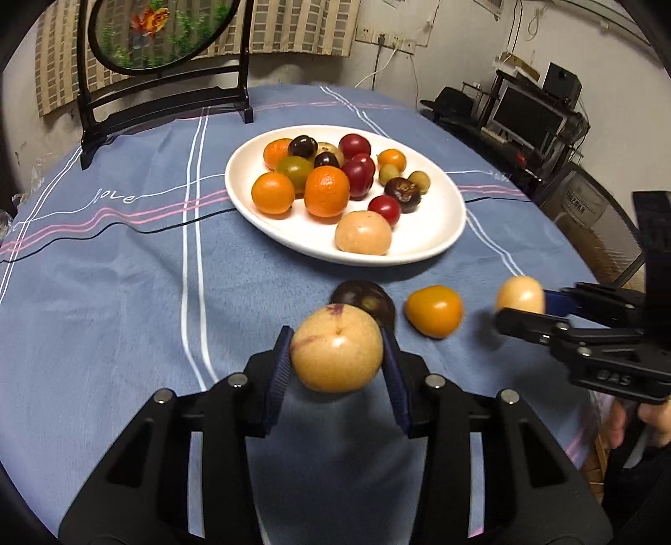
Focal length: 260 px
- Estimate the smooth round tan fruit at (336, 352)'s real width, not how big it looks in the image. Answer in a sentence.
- In reality, the smooth round tan fruit at (336, 352) is 39 mm wide.
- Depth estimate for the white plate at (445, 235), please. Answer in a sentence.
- The depth of the white plate at (445, 235) is 223 mm.
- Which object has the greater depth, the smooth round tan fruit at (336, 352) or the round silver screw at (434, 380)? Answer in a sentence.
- Out of the smooth round tan fruit at (336, 352) and the round silver screw at (434, 380), the one further from the camera is the smooth round tan fruit.
